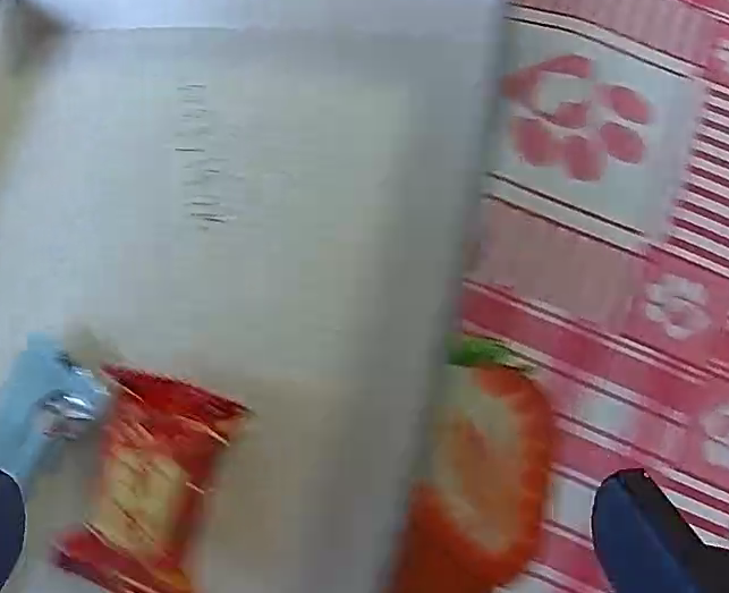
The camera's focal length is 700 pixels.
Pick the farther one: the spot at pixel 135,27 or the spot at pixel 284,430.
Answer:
I'd go with the spot at pixel 135,27.
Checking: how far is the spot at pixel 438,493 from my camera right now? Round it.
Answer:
Somewhere near 18 cm.
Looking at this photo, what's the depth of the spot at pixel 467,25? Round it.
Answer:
The camera is 20 cm from the spot at pixel 467,25.
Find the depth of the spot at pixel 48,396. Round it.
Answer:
Roughly 20 cm.
